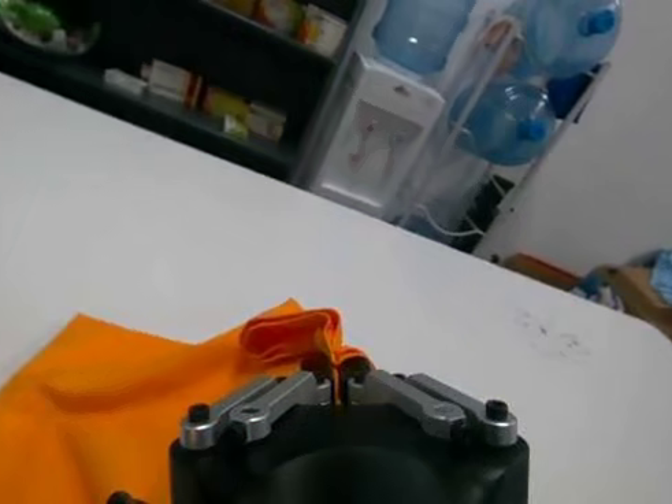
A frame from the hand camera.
Question: Need depth of point <320, 33> from the camera. A rough figure will do.
Answer: 1.4m

Question: How far apart, point to point, are point <107, 208> and point <334, 30>? A rough figure will do.
Answer: 1.2m

Question: If you measured straight from point <362, 234> to point <44, 80> with a ruler, what would you get? A rough figure will do.
Answer: 1.4m

Question: Give the depth of point <44, 80> relative to the camera. A rough figure will do.
Answer: 1.5m

Question: What's the distance to point <362, 234> from the camera position? A rough figure will do.
Answer: 0.6m

Question: Is it the case that point <333, 59> lies farther from the camera than point <107, 208>?
Answer: yes

Question: What's the as-the-crow-flies distance from point <333, 59> to point <320, 33>? A rough figure will do.
Answer: 0.1m

Question: the depth at point <334, 30>? A rough figure will do.
Answer: 1.4m

